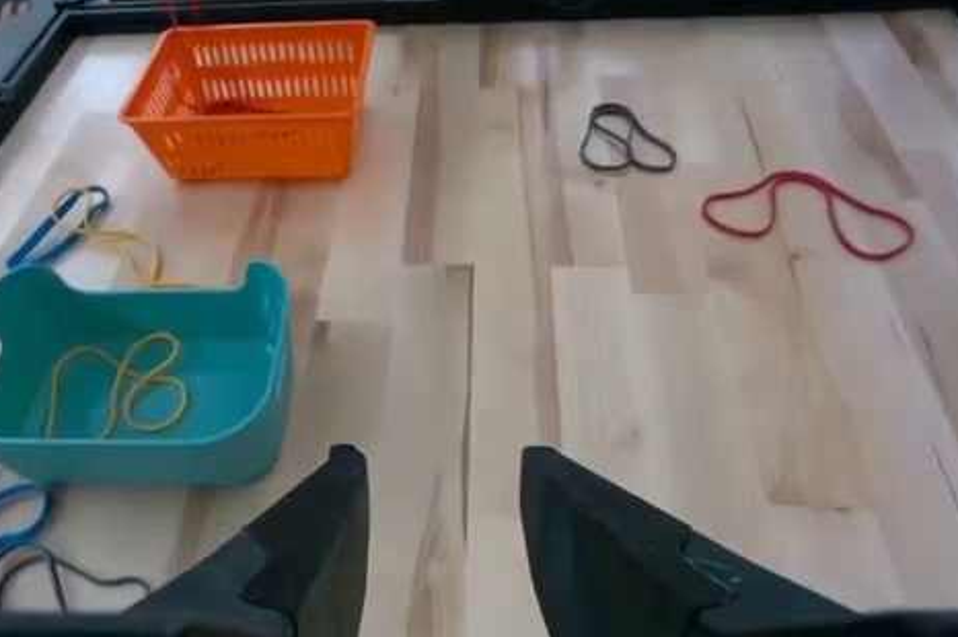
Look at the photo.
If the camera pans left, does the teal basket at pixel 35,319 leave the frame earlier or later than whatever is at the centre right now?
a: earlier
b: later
b
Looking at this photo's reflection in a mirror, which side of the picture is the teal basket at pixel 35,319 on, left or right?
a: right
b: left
a
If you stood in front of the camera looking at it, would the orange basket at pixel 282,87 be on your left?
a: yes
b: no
b
